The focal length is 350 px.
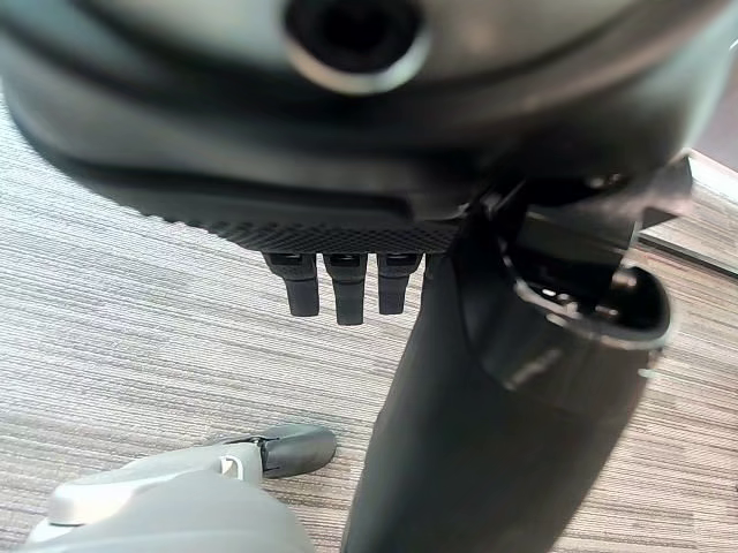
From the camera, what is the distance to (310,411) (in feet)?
1.82

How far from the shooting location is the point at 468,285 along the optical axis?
6.6 cm

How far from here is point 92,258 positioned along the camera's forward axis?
0.53 m

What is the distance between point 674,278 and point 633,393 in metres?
1.02

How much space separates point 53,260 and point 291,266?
0.61 metres

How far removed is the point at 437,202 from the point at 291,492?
0.57m

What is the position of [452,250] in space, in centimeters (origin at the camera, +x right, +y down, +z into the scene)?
(1.4, -0.8, 7.2)

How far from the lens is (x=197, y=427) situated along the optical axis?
0.51 metres

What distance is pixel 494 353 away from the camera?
0.06 m

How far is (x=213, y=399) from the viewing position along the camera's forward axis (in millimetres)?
521

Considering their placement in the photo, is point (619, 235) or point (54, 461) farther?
point (54, 461)

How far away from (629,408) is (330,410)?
1.794 ft

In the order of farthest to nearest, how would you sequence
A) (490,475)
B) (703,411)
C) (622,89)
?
(703,411)
(490,475)
(622,89)

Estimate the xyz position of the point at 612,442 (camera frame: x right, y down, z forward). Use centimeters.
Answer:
(4.3, 2.9, 6.6)

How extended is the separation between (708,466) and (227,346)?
1.03 m

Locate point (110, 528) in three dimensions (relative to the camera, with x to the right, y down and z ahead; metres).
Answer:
(-0.134, 0.116, 0.168)

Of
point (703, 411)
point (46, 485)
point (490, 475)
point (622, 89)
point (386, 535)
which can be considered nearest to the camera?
point (622, 89)

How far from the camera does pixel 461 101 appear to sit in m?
0.05

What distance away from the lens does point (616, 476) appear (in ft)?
2.26

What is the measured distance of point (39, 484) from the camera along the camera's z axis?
0.44 m

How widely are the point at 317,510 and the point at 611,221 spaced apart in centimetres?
59.3

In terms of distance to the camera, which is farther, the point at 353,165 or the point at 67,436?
the point at 67,436

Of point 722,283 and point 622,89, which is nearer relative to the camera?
point 622,89
